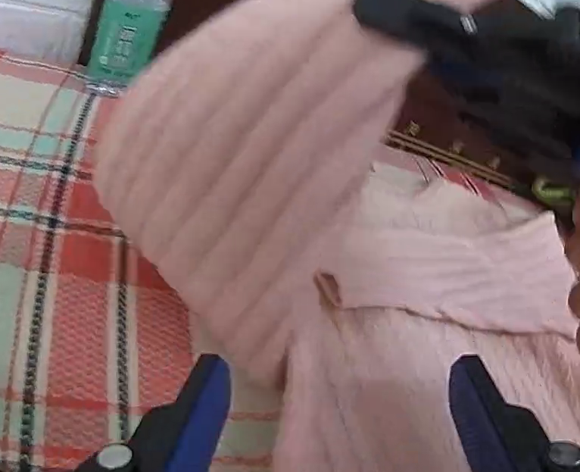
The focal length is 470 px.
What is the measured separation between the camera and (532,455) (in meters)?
0.074

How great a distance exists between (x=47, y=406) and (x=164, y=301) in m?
0.102

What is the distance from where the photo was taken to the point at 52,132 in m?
0.334

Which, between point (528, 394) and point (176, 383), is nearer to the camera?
point (176, 383)

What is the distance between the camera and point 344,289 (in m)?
0.318

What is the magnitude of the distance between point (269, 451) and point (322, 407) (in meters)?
0.041

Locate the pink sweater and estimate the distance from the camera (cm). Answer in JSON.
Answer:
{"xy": [396, 379], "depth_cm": 29.0}

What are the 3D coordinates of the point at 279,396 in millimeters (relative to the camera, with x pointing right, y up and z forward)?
(-7, -93, 263)

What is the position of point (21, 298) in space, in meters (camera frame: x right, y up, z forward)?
(-0.156, -0.034, 0.236)

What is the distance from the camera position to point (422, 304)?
0.329 m

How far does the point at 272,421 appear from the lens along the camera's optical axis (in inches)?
9.88

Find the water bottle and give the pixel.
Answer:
(135, 6)

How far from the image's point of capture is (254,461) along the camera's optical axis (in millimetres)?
230

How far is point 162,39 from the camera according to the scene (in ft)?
1.376

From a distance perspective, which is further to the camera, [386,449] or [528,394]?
[528,394]

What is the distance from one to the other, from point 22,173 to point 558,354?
474 millimetres

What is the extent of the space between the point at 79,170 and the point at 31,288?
111 mm

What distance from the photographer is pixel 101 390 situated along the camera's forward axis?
222mm
